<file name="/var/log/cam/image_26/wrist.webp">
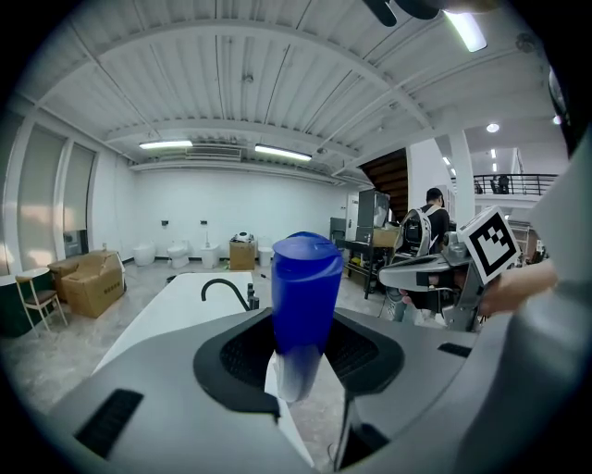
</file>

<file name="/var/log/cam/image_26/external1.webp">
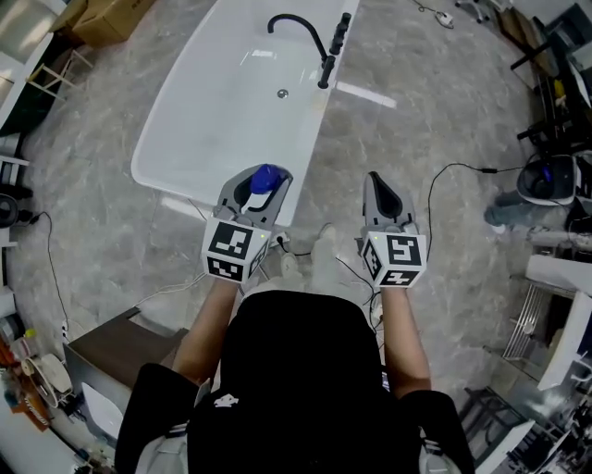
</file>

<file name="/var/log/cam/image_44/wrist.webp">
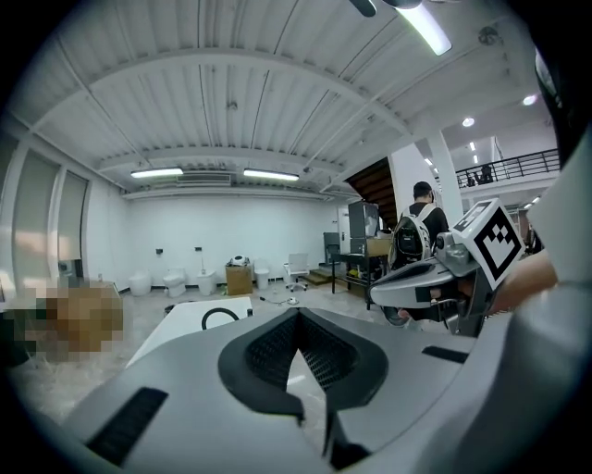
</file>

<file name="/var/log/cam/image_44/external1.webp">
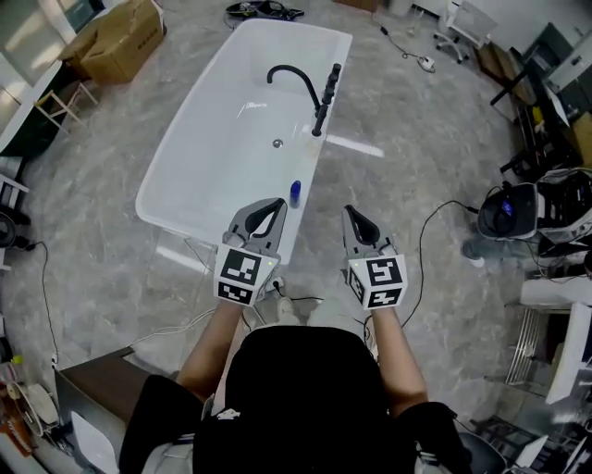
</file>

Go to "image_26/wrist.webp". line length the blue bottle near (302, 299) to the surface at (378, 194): 3.5 m.
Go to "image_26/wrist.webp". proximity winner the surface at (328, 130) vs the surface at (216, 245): The surface at (328, 130).
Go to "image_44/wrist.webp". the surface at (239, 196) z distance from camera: 3.7 m.
